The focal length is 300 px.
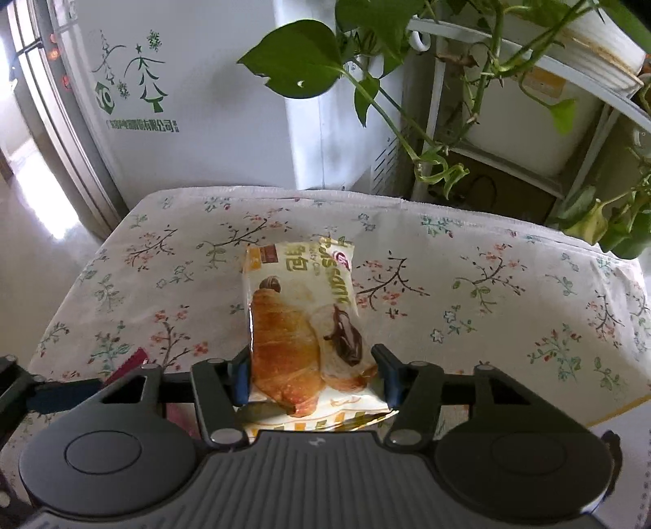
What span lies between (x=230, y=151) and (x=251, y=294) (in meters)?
0.195

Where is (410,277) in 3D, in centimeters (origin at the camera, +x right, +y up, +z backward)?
(6.5, 0.1, -20.0)

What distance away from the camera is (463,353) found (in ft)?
0.531

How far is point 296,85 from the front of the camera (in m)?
0.128

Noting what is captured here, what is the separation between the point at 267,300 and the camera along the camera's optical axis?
12.1 centimetres

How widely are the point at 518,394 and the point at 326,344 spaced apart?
68mm

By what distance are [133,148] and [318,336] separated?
427mm

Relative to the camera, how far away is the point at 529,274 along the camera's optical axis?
196mm

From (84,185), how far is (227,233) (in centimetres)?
54.0

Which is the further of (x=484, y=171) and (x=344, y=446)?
(x=484, y=171)

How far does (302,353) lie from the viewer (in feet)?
0.345

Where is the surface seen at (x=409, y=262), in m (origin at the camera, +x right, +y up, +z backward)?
(0.066, 0.011, -0.209)

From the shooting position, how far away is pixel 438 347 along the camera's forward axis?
16.6 cm

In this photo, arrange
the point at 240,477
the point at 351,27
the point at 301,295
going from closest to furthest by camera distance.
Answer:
the point at 240,477 → the point at 301,295 → the point at 351,27

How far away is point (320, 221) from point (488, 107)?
1.084 ft

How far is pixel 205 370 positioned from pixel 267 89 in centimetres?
19.6

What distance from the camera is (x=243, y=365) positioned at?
0.101 meters

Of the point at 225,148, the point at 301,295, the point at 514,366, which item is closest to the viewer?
the point at 301,295

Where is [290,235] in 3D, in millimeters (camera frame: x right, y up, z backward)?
(-20, 33, -233)

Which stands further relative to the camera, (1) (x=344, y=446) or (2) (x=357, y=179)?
(2) (x=357, y=179)

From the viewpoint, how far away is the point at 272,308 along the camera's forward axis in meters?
0.118

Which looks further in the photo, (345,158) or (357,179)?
(357,179)

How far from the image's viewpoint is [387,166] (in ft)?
1.437
